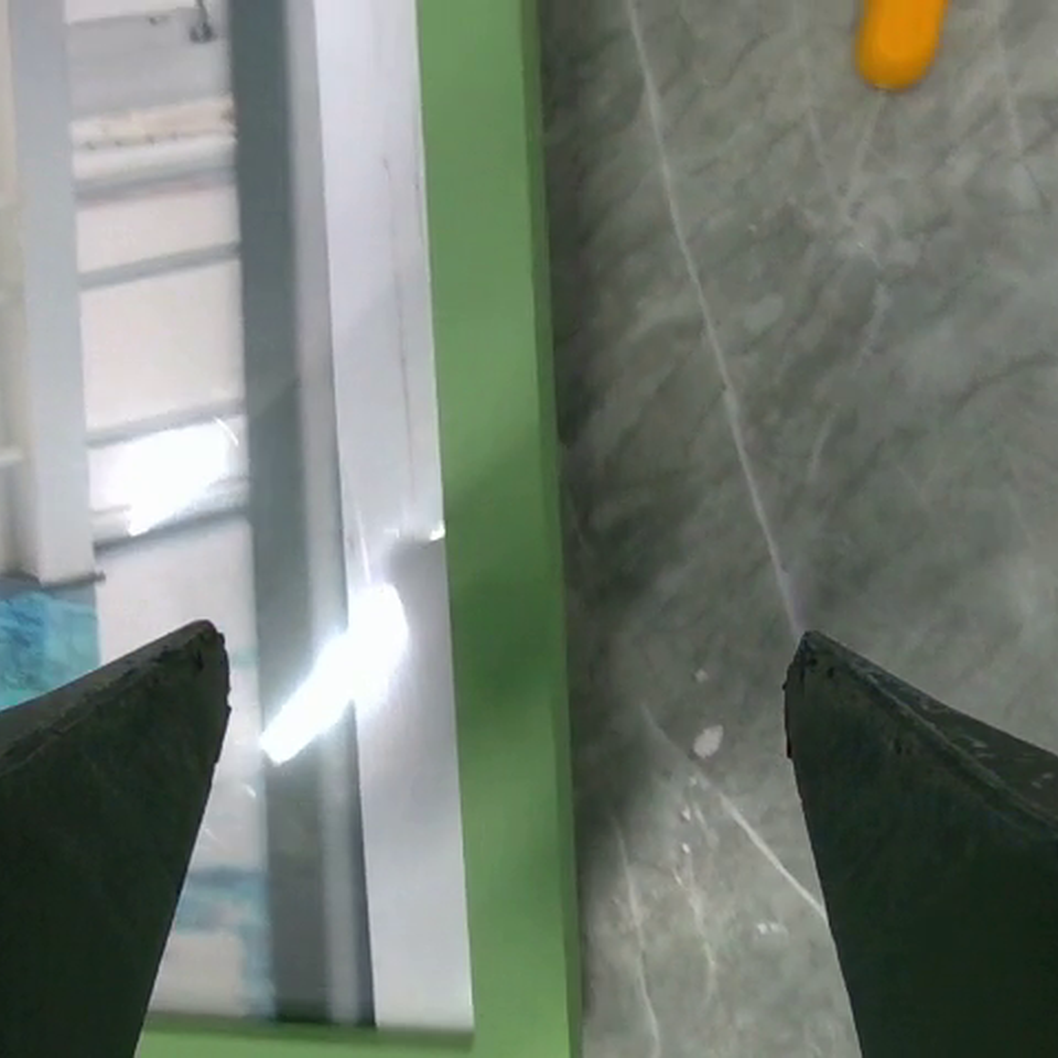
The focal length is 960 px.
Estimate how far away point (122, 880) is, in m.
0.112
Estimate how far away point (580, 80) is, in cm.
21.6
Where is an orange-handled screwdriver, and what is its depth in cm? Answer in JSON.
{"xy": [907, 49], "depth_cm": 19.6}
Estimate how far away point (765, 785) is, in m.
0.220
